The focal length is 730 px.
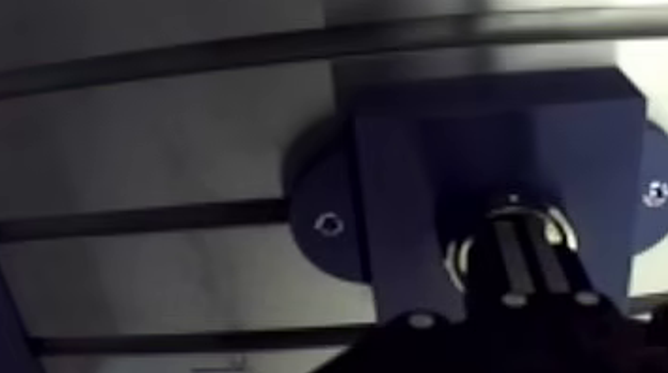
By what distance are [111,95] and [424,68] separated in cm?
8.9

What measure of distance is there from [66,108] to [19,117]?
0.02m

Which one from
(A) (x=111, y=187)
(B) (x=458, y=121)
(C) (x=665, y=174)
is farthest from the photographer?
(A) (x=111, y=187)

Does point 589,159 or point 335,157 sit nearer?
point 589,159

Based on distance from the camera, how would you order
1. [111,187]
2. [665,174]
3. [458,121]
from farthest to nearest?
1. [111,187]
2. [665,174]
3. [458,121]

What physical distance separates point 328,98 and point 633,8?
9.0 centimetres

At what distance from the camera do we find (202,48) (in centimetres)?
19.9

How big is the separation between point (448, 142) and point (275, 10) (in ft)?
0.19

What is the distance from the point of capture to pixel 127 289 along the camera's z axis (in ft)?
0.77

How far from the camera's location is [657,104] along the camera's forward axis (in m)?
0.19

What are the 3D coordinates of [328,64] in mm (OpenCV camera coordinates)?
(-2, -33, 194)

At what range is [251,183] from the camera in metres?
0.21

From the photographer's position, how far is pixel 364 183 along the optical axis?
183mm

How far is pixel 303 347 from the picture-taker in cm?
24.3

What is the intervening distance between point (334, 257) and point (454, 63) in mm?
66

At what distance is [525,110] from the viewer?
0.566 ft

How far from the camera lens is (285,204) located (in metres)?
0.22

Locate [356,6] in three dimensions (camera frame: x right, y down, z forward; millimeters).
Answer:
(6, -47, 185)

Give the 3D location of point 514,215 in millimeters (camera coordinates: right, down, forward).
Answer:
(44, 7, 174)

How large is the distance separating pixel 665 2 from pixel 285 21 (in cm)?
10.4

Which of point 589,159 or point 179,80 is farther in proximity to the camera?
point 179,80

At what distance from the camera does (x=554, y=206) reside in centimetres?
18.1
